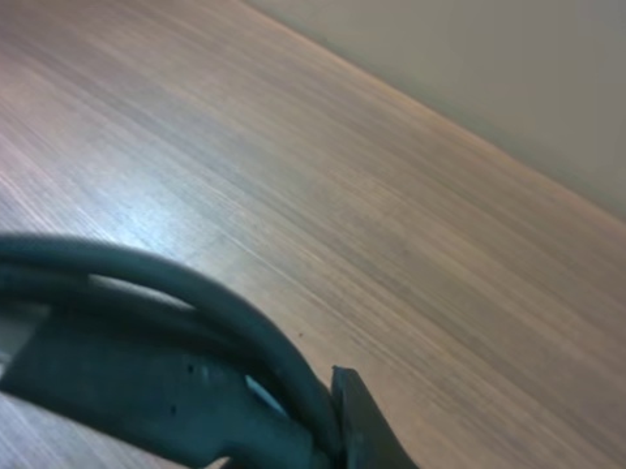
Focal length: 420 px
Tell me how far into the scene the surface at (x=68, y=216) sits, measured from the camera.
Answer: Its depth is about 35.3 cm.
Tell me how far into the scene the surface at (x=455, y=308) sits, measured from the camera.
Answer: Its depth is about 34.2 cm.
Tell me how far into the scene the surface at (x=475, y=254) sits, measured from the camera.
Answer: Its depth is about 37.4 cm.
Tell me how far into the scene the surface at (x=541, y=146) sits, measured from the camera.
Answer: Its depth is about 44.2 cm.
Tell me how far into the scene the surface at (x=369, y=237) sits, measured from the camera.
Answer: Its depth is about 37.2 cm.
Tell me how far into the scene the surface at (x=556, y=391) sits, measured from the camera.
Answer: Its depth is about 31.0 cm.
